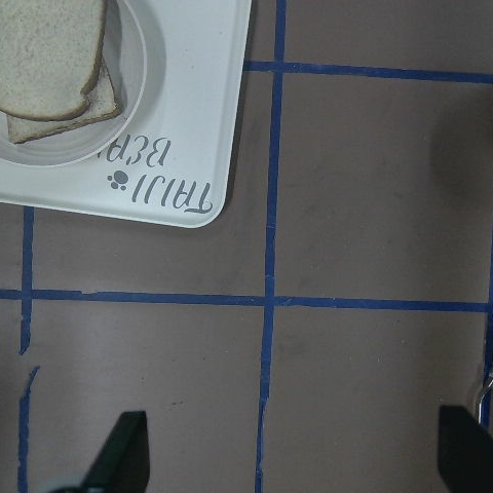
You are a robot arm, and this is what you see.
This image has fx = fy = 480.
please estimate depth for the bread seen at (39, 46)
0.424 meters

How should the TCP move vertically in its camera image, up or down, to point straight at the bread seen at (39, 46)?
up

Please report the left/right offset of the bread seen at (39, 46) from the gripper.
0.204 meters to the left

